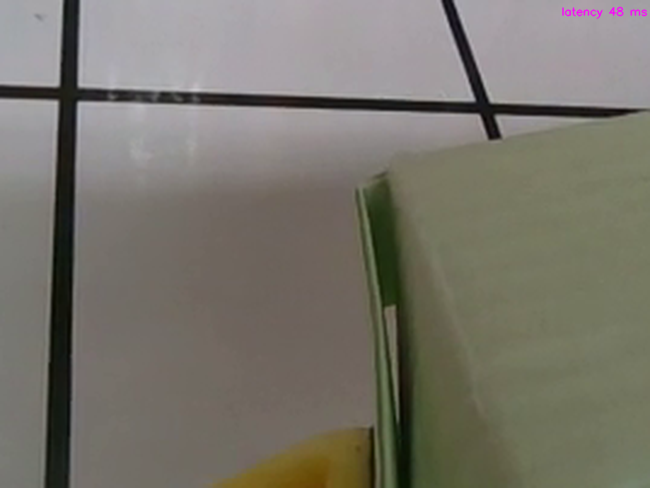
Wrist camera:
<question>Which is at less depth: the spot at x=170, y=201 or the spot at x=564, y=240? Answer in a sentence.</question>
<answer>The spot at x=564, y=240 sits closer.</answer>
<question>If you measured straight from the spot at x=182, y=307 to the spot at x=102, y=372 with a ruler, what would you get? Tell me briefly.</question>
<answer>~2 cm</answer>
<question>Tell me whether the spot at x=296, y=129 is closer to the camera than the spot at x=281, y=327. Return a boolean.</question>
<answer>False</answer>
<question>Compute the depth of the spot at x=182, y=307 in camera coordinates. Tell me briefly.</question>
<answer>Approximately 19 cm.</answer>
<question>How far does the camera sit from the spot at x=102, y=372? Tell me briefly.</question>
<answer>Depth: 18 cm.</answer>
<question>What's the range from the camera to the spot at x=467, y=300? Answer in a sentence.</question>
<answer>It's roughly 7 cm from the lens.</answer>
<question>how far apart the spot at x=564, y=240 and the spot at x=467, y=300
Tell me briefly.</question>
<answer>Roughly 1 cm.</answer>
